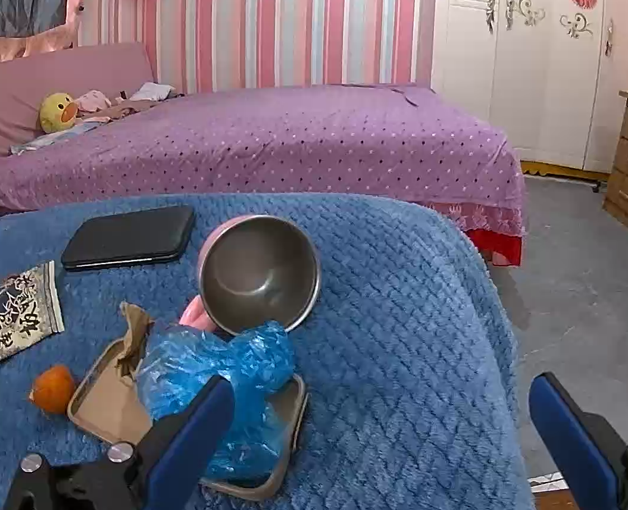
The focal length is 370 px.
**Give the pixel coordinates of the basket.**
not found

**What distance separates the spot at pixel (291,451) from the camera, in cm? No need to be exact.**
16

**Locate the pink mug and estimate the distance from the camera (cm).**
(260,275), 28 centimeters

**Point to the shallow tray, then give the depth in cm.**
(111,409), 19 centimeters

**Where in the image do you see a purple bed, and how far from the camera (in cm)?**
(260,141), 93 centimeters

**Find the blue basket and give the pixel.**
no blue basket visible

